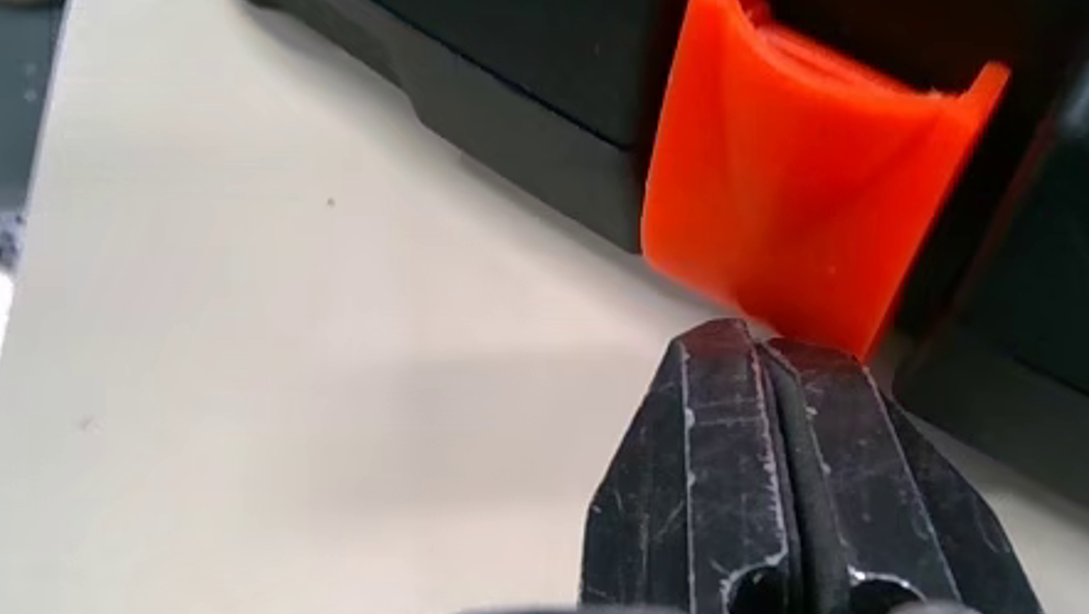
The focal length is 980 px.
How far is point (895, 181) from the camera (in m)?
0.080
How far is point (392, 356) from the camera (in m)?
0.136
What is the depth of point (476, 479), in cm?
12.8
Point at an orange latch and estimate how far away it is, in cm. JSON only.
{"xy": [819, 188], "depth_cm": 8.2}
